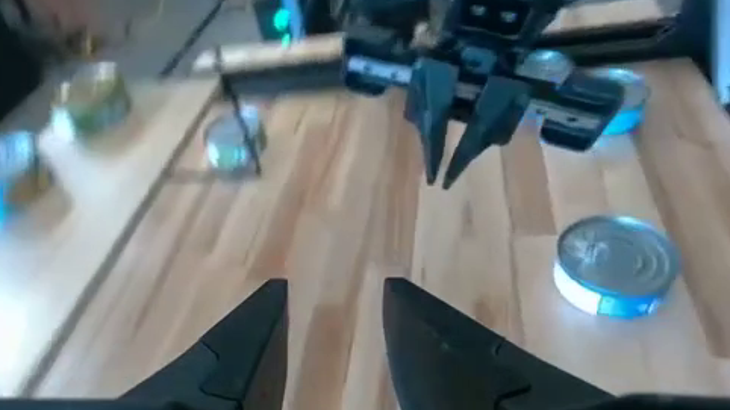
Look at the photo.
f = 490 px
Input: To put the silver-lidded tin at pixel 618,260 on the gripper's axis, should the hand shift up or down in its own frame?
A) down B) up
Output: A) down
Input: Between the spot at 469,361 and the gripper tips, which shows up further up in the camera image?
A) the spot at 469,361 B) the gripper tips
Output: B) the gripper tips
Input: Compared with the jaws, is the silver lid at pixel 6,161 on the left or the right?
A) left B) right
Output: A) left
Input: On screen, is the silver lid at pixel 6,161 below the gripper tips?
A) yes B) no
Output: B) no
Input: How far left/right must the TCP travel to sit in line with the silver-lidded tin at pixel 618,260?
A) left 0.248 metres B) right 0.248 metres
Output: B) right 0.248 metres
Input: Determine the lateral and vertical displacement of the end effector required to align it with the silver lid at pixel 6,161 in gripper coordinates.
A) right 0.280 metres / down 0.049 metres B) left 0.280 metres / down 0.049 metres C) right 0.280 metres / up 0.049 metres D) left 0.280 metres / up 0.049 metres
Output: B) left 0.280 metres / down 0.049 metres
